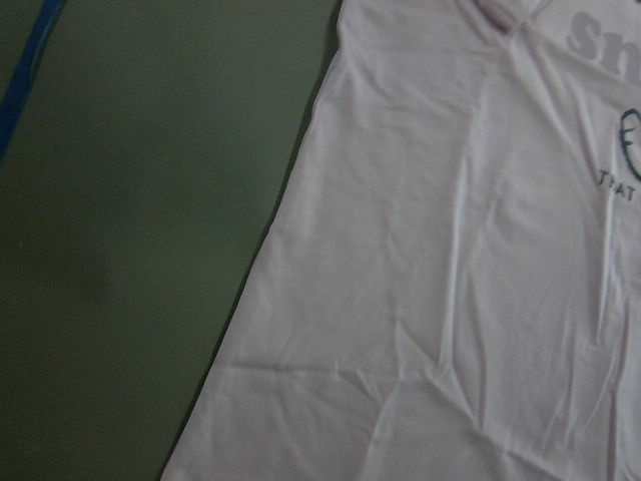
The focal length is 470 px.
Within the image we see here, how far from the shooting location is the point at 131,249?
0.241 metres

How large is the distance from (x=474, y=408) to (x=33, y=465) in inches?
9.62

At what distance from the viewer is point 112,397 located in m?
0.239

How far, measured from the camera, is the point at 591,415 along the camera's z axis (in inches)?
12.24

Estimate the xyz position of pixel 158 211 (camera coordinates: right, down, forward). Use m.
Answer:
(-0.085, -0.016, 0.245)

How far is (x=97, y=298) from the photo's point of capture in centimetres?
23.7

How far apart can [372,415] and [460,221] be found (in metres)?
0.127

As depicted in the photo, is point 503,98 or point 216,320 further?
point 503,98

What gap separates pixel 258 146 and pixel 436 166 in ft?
0.353

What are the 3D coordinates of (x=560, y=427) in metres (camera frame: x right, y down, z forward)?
(0.157, 0.121, 0.304)

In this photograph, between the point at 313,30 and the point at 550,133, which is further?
the point at 550,133

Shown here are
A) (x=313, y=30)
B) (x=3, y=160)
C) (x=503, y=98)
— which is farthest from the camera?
(x=503, y=98)

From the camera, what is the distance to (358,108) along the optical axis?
271 mm

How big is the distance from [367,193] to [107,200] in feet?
0.461

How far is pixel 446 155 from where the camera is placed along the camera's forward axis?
285mm

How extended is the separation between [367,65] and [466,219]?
0.110m

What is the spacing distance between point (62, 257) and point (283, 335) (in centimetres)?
12.1

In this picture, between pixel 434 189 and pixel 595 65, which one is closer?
pixel 434 189

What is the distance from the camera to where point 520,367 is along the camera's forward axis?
0.971 feet

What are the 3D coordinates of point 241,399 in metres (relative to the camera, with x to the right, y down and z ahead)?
(-0.043, 0.085, 0.255)

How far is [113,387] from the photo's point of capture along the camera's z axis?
239 mm

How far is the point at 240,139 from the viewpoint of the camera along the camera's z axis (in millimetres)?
256

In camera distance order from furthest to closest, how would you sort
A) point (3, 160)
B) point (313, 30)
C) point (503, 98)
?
point (503, 98) → point (313, 30) → point (3, 160)
